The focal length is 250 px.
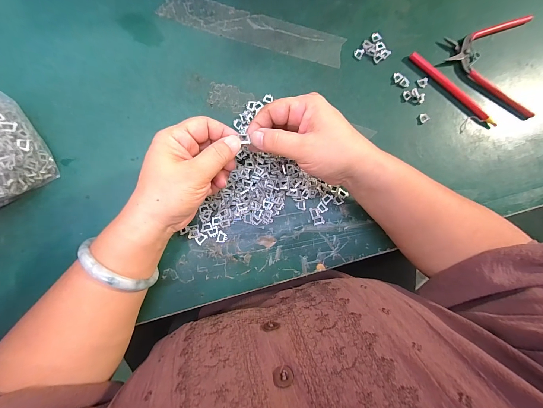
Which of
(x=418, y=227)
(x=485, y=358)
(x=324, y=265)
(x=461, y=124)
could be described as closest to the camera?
(x=485, y=358)

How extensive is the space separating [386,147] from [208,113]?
0.221 meters

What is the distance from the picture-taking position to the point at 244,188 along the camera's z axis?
0.921ft

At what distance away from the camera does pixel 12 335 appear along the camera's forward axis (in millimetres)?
195

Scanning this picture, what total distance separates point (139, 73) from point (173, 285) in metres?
0.250

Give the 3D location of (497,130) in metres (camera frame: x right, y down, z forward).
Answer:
(0.294, -0.096, 0.324)

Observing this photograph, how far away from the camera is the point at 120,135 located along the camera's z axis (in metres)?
0.285

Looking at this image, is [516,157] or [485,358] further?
[516,157]

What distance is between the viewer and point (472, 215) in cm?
23.6

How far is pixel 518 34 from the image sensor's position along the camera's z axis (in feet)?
1.124

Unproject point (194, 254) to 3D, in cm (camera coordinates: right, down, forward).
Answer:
(-8.5, 5.5, 27.5)

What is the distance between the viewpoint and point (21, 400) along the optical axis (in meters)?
0.171

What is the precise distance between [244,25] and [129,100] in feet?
0.560

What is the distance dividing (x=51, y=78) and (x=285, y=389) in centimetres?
39.4

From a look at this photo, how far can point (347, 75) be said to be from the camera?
0.318 metres

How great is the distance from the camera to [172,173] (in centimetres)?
19.6

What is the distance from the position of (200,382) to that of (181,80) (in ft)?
1.001

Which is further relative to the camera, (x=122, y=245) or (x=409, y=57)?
(x=409, y=57)

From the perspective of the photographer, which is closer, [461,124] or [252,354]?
[252,354]

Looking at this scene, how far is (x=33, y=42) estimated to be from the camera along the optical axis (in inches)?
11.33

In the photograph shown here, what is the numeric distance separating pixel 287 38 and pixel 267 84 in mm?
68

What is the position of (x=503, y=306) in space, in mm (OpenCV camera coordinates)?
(192, 84, 206)

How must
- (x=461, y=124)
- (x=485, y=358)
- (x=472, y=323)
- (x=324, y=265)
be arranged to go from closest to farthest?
(x=485, y=358), (x=472, y=323), (x=324, y=265), (x=461, y=124)
